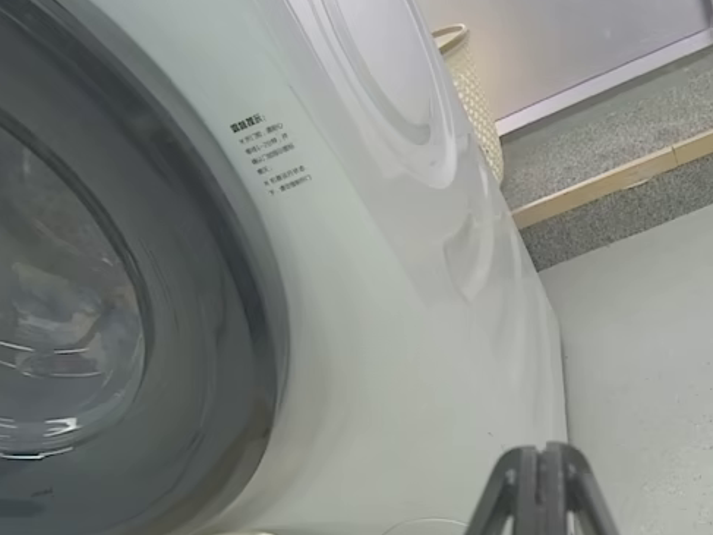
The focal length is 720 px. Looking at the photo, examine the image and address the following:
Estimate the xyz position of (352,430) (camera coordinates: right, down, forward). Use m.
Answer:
(-0.004, 0.128, 0.572)

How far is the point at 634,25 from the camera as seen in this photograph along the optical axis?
133.3cm

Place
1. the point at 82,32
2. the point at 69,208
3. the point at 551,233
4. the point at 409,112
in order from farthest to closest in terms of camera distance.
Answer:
the point at 551,233, the point at 409,112, the point at 69,208, the point at 82,32

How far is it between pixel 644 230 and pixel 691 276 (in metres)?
0.193

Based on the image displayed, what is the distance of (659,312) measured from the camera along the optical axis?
0.932m

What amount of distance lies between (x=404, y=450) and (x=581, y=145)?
0.850m

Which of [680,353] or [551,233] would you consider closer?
[680,353]

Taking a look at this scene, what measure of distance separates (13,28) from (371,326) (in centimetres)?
25.7

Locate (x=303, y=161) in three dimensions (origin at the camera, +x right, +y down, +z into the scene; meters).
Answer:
(-0.030, -0.063, 0.474)

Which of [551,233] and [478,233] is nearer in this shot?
[478,233]

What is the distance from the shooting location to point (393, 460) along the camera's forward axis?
581 millimetres

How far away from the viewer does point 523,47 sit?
1.389 metres

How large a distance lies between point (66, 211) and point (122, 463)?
0.194m

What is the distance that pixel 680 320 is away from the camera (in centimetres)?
89.6

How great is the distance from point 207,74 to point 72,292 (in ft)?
1.008

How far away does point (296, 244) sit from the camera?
50.1cm

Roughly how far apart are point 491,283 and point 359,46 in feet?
0.784

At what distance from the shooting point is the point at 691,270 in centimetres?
97.7

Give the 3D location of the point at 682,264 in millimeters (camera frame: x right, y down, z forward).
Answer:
(474, -10, 1002)

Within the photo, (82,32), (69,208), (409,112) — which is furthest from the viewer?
(409,112)

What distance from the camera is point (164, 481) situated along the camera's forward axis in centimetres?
58.3

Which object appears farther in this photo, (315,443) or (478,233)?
(478,233)

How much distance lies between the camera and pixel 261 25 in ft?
1.452
